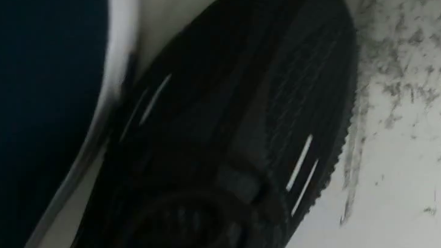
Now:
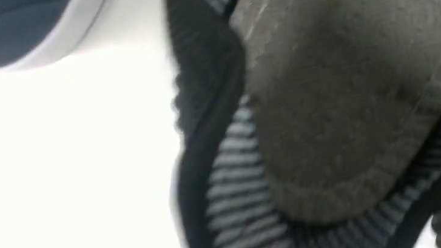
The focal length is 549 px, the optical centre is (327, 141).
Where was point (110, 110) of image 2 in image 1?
out of view
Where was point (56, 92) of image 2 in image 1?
out of view
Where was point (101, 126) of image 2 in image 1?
out of view
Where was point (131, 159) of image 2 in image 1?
out of view
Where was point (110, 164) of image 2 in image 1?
out of view
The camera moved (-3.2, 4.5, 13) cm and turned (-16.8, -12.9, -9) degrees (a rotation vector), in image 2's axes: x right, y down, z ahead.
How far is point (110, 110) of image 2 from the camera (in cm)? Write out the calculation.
Same point in image 1: out of view, so can't triangulate
Depth by eye ≈ 19.6 cm
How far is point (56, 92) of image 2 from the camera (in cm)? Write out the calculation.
Same point in image 1: out of view, so can't triangulate
Depth by eye ≈ 19.6 cm
